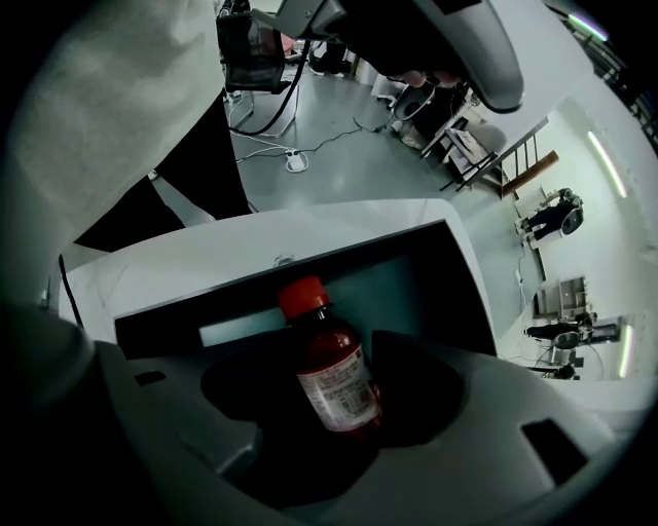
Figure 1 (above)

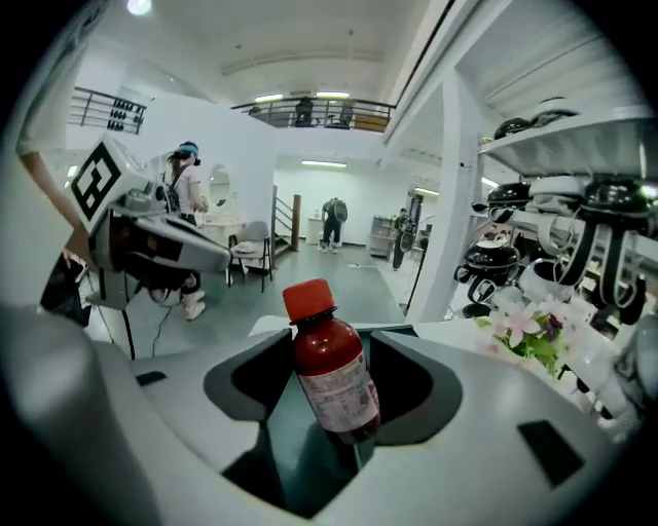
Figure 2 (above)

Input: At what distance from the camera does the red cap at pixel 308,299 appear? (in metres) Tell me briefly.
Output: 0.09m or so.
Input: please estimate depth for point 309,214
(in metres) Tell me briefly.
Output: About 4.73m from the camera.
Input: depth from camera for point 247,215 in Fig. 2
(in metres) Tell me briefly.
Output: Close to 2.09m.
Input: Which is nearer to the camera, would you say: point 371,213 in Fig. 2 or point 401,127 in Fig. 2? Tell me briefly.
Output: Point 401,127 in Fig. 2 is closest.
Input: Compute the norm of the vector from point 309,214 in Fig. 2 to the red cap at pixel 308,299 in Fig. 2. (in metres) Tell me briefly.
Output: ~4.86m
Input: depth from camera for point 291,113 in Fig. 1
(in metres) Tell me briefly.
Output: I'd say 1.25m.
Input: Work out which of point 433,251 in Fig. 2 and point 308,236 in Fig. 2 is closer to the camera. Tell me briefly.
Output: Point 433,251 in Fig. 2 sits closer.
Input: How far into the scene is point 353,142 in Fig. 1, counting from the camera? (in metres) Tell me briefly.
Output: I'd estimate 1.34m.
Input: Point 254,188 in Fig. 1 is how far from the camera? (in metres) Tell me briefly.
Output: Close to 1.00m.
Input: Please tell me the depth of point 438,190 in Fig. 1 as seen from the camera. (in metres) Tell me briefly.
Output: I'd say 1.42m.
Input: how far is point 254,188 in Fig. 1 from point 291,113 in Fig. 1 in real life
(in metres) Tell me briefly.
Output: Roughly 1.02m in a straight line.
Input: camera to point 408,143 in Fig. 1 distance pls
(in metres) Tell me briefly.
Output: It's roughly 1.53m from the lens.
